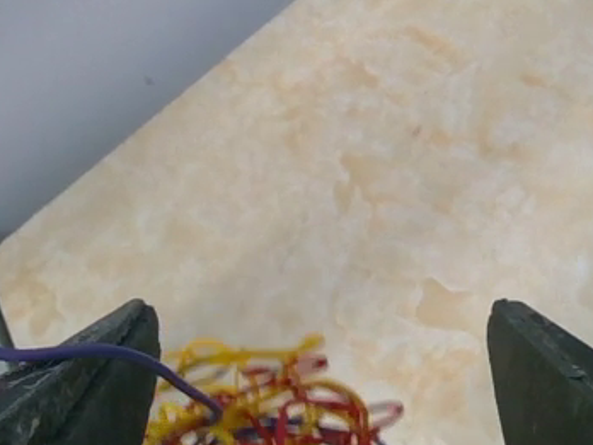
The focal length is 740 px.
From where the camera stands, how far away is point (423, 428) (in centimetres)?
38.1

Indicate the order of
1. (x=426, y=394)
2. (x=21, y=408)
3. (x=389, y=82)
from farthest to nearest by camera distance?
(x=389, y=82) → (x=426, y=394) → (x=21, y=408)

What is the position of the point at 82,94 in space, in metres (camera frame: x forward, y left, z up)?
(0.648, 0.183, 0.110)

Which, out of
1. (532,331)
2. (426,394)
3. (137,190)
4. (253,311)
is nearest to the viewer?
(532,331)

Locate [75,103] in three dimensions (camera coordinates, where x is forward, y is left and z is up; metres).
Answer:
(0.650, 0.190, 0.103)

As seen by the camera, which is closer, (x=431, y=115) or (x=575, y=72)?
(x=575, y=72)

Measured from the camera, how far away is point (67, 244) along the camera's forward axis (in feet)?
1.945

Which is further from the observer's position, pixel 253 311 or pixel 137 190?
pixel 137 190

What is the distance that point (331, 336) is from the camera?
43.7 centimetres

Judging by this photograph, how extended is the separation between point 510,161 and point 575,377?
36.6cm

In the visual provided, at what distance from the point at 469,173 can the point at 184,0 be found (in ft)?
1.055

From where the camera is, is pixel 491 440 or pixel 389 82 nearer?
pixel 491 440

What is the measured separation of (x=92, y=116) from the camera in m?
0.664

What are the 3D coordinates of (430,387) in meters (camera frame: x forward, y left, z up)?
(0.392, -0.072, -0.088)

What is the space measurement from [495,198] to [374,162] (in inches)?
3.67

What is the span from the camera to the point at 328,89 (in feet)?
1.835

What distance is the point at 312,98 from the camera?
0.559 m

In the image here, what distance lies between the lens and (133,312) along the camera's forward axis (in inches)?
5.38

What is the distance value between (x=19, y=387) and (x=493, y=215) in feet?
1.208

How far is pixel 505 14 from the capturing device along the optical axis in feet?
1.708

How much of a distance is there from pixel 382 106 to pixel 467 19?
9.4 centimetres

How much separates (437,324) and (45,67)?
15.75 inches

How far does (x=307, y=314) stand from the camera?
1.488 ft
